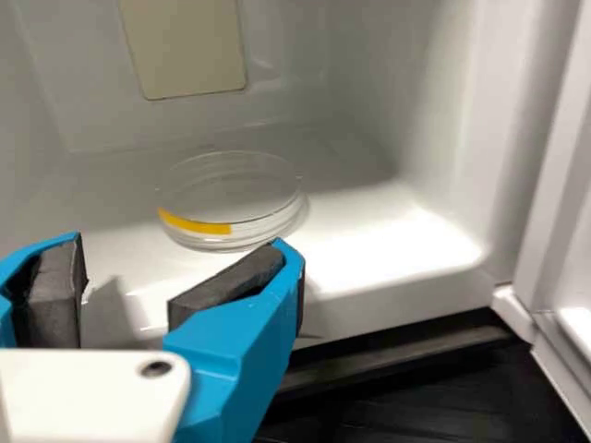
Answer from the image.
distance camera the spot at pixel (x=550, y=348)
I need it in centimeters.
The spot at pixel (x=550, y=348) sits about 18 centimeters away.
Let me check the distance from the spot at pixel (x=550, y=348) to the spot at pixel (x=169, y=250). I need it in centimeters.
Roughly 19 centimeters.
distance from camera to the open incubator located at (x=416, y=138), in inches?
Around 10 inches.
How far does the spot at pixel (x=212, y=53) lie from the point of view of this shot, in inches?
About 14 inches.
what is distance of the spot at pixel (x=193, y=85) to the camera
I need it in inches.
The camera is 14 inches from the spot at pixel (x=193, y=85).
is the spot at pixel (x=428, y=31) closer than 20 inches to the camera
yes
